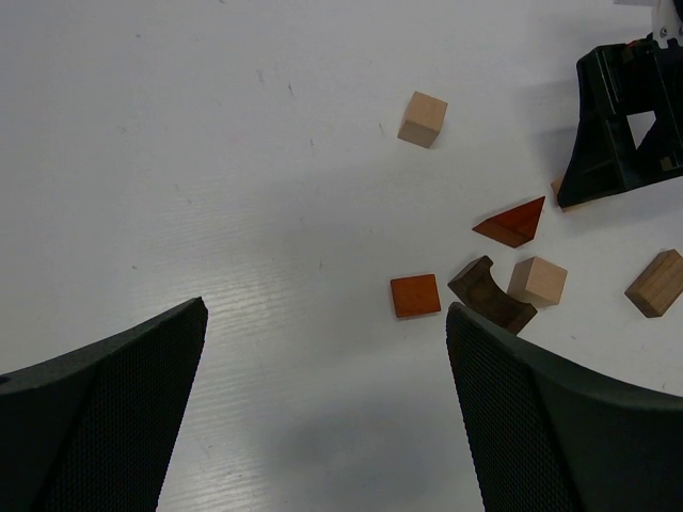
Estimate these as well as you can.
If something struck the dark brown arch on its right as seen in the photo, would the dark brown arch move toward the edge or the middle of the frame? -> the middle
From the middle of the image, which direction, right or left, should a sideways sweep go so that it meets the tan bar on its way to the border? -> right
Which of the two gets the larger horizontal pixel coordinate, the tan bar or the tan cube located at 424,118? -> the tan bar
If you stood in front of the camera, facing it, which way, left or right, would you turn your head to look straight at the red triangle? -> left
If the dark brown arch must leave the photo by the nearest side, which way does it travel, right or left? -> right
If y coordinates were measured upward from the bottom edge of the photo, which of the dark brown arch or the red triangle would have the larger y? -> the red triangle
